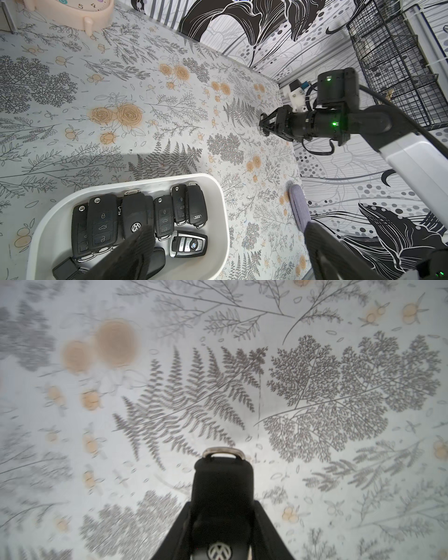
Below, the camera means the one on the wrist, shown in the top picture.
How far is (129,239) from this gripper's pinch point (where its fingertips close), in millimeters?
52

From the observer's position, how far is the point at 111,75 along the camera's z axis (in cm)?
29.9

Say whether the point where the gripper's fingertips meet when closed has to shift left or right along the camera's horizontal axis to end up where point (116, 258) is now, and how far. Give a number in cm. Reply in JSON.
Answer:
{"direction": "left", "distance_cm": 5.0}

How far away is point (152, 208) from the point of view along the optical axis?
0.274 metres

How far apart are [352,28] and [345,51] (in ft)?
0.252

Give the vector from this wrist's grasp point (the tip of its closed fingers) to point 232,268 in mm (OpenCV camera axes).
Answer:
(13, 227, 271)

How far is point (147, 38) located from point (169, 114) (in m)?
0.182

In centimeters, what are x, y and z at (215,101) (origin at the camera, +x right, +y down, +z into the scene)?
(-3.4, -10.7, 46.4)

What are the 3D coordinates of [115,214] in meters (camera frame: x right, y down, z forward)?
(-0.161, 0.099, 0.228)

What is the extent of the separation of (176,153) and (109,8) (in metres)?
0.279

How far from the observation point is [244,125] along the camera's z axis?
526 mm

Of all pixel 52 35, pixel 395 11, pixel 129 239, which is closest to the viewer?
pixel 129 239

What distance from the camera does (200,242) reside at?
31.1 cm

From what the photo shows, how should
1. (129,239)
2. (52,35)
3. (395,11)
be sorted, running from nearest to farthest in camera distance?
(129,239)
(52,35)
(395,11)

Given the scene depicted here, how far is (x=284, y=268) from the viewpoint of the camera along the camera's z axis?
479 millimetres

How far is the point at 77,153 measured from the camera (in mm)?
243

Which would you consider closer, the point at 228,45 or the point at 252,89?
the point at 228,45

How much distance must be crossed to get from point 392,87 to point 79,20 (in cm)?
84.8

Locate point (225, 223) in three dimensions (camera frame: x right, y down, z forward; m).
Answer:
(-0.002, 0.151, 0.308)

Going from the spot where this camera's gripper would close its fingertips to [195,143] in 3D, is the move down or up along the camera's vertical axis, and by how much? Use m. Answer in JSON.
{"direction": "up", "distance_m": 0.043}

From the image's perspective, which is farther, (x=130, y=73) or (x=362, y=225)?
(x=362, y=225)

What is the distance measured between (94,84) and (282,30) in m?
0.577

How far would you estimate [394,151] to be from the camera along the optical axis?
262mm

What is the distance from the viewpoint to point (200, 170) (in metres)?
0.375

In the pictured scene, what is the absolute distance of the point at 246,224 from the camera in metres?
0.427

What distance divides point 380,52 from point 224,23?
546 millimetres

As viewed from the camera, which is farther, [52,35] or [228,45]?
[228,45]
